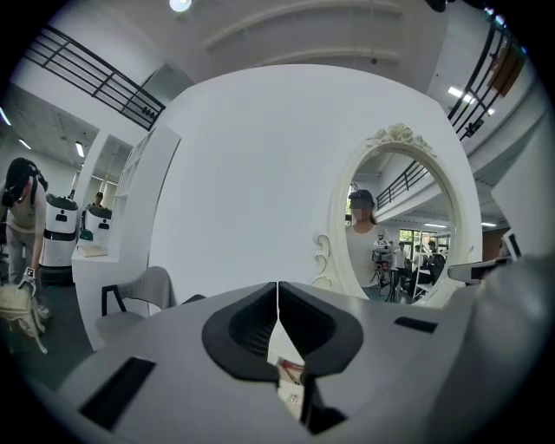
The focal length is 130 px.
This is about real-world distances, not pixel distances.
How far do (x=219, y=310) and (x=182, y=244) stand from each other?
29.98 inches

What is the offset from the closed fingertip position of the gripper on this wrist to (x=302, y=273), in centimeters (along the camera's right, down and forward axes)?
(8.1, 12.5, 30.6)

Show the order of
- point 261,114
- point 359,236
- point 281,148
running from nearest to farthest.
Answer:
point 359,236
point 281,148
point 261,114

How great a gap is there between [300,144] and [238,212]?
1.277ft

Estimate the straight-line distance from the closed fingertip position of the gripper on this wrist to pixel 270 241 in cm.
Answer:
36.6

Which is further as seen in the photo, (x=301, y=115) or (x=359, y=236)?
(x=301, y=115)

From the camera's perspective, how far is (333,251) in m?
0.353

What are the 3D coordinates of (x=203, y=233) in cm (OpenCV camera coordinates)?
(-35.4, 6.6, 59.6)

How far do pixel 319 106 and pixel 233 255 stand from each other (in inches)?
31.69

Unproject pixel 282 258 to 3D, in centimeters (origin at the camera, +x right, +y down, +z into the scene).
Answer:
(2.4, 13.6, 44.8)

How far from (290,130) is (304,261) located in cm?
55.9

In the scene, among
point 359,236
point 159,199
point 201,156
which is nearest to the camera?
point 359,236

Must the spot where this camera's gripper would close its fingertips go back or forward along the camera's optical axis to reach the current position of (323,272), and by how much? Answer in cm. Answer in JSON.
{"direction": "forward", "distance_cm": 24.8}

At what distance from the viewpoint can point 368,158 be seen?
1.237ft

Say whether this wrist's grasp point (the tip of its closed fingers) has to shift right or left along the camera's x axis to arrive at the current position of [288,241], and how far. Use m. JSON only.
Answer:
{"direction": "right", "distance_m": 0.037}

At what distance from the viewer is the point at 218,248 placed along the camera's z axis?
54.9cm

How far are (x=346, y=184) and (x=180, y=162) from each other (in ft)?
3.611

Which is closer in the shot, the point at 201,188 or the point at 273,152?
the point at 273,152

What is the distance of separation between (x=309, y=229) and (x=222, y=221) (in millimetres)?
377

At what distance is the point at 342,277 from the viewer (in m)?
0.331

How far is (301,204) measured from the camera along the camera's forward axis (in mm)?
456

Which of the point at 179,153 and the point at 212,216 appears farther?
the point at 179,153

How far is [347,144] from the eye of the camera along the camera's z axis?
0.426 metres

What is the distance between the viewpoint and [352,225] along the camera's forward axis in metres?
0.396

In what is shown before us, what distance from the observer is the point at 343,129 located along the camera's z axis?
44.3cm

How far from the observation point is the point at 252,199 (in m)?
0.530

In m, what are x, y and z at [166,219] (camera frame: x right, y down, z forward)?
(-0.742, -0.003, 0.749)
